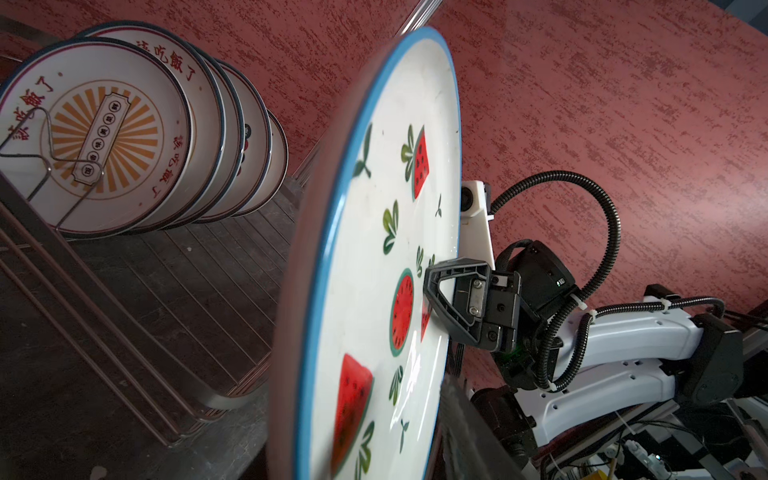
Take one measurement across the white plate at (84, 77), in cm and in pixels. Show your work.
True size ≈ 17.9 cm
Edge pixels: (67, 41), (135, 224)
Size in the image = √((135 - 67)² + (224 - 41)²) = 195 px
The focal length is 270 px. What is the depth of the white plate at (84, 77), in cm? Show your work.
Depth = focal length × true size / size in the image = 270 × 17.9 / 195 = 24.8 cm
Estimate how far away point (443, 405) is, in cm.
8.7
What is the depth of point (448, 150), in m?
0.177
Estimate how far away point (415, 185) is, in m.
0.142
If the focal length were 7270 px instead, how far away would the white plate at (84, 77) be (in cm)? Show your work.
Depth = focal length × true size / size in the image = 7270 × 17.9 / 195 = 667.3 cm
